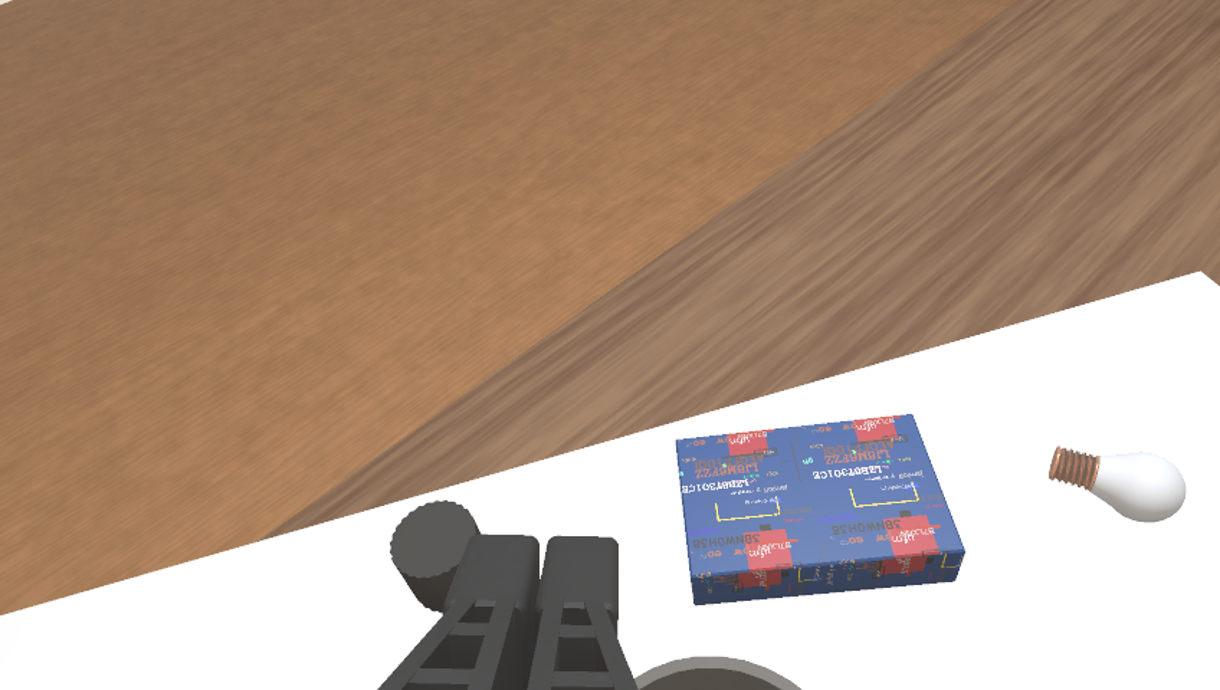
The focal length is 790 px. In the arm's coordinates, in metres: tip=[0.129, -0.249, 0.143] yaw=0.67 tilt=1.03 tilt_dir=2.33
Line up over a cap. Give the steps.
Cap: at (432, 549)
Where the gripper would land if lowered vertically: below the image
Offset right in the image: about -0.080 m
Offset up in the image: about 0.098 m
Image right, in the arm's axes = (cos(yaw), sin(yaw)) = (cos(0.67), sin(0.67)) = (0.784, 0.621)
Image up, in the arm's axes = (-sin(yaw), cos(yaw)) = (-0.621, 0.784)
Move = offset right * image right + offset up * image up = -0.080 * (0.784, 0.621) + 0.098 * (-0.621, 0.784) = (-0.124, 0.027) m
Target = tip + move = (0.129, -0.249) + (-0.124, 0.027) = (0.005, -0.222) m
Distance to move = sqrt((-0.124)^2 + 0.027^2) = 0.127 m
Lined up to begin with (within 0.02 m)? 0.127 >= 0.02, so no
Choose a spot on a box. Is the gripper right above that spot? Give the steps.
Box: at (815, 511)
Where the gripper would land if lowered vertically: below the image
Offset right in the image: about 0.062 m
Offset up in the image: about 0.108 m
Image right, in the arm's axes = (cos(yaw), sin(yaw)) = (cos(0.67), sin(0.67)) = (0.784, 0.621)
Image up, in the arm's axes = (-sin(yaw), cos(yaw)) = (-0.621, 0.784)
Move = offset right * image right + offset up * image up = 0.062 * (0.784, 0.621) + 0.108 * (-0.621, 0.784) = (-0.018, 0.123) m
Target = tip + move = (0.129, -0.249) + (-0.018, 0.123) = (0.111, -0.126) m
Distance to move = sqrt((-0.018)^2 + 0.123^2) = 0.124 m
Lined up (within 0.02 m)? 0.124 >= 0.02, so no
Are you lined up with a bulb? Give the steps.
Bulb: at (1124, 482)
Where the gripper would land if lowered vertically: below the image
Offset right in the image: about 0.173 m
Offset up in the image: about 0.113 m
Image right, in the arm's axes = (cos(yaw), sin(yaw)) = (cos(0.67), sin(0.67)) = (0.784, 0.621)
Image up, in the arm's axes = (-sin(yaw), cos(yaw)) = (-0.621, 0.784)
Move = offset right * image right + offset up * image up = 0.173 * (0.784, 0.621) + 0.113 * (-0.621, 0.784) = (0.065, 0.196) m
Target = tip + move = (0.129, -0.249) + (0.065, 0.196) = (0.194, -0.053) m
Distance to move = sqrt(0.065^2 + 0.196^2) = 0.206 m
Lined up (within 0.02 m)? 0.206 >= 0.02, so no
